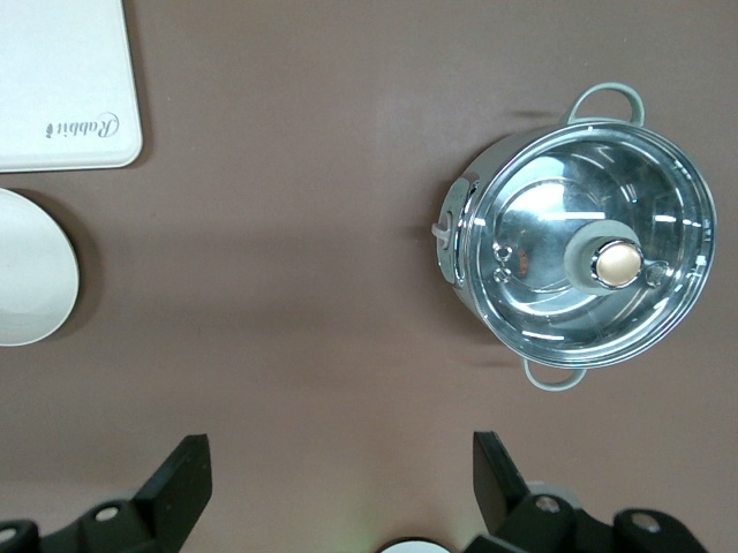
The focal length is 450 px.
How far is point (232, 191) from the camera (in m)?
0.539
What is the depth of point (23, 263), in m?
0.559
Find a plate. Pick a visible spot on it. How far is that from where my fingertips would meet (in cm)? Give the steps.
Where the fingertips would meet: at (342, 440), depth ~ 16.4 cm
Plate: at (39, 271), depth ~ 56.1 cm
Forward = object depth - fingertip depth = 56.1 - 16.4 = 39.7 cm
Right of the fingertips ~ -41.1 cm
Down from the fingertips ~ -6.9 cm
Total distance = sqrt(forward**2 + right**2 + down**2) = sqrt(39.7**2 + (-41.1)**2 + (-6.9)**2) = 57.6 cm
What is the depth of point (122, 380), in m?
0.600
